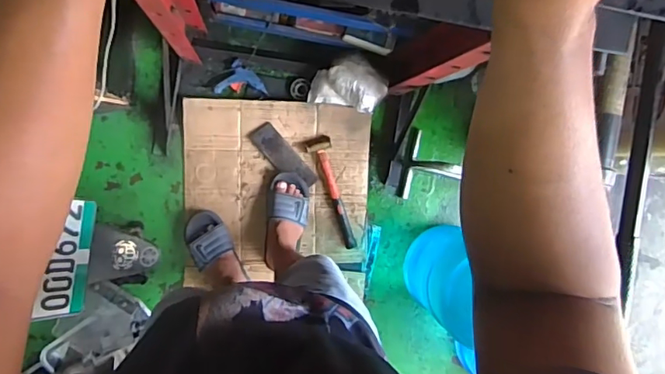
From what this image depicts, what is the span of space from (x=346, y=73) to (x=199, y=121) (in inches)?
16.28

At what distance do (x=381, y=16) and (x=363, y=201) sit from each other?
0.547 meters

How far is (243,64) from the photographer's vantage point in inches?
54.42

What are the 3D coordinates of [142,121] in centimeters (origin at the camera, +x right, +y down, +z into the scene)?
(-50.8, -17.6, 138.5)

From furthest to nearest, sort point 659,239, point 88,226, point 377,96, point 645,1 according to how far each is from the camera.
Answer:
point 659,239 > point 377,96 > point 88,226 > point 645,1

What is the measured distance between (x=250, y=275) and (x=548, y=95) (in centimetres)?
124.9

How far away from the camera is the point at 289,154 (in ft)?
4.631

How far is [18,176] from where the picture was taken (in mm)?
303

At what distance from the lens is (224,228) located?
138.2 cm

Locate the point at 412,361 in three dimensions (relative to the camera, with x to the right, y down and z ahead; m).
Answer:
(0.235, 0.513, 1.517)

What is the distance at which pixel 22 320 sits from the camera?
31.4cm

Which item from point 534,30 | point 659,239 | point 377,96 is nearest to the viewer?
point 534,30

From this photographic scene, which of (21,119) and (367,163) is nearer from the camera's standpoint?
(21,119)

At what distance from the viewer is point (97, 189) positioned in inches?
54.38

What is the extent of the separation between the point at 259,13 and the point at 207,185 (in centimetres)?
47.3

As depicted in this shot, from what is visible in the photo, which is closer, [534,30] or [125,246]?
[534,30]

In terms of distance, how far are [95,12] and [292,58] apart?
3.668 ft

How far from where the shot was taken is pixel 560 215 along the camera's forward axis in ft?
1.104

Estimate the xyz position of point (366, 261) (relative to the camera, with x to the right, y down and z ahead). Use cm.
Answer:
(9.7, 21.3, 148.9)

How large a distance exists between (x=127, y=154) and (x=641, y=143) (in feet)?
3.937

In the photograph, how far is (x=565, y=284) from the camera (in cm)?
36.4

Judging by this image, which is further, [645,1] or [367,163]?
[367,163]

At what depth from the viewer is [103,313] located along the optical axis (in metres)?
1.311
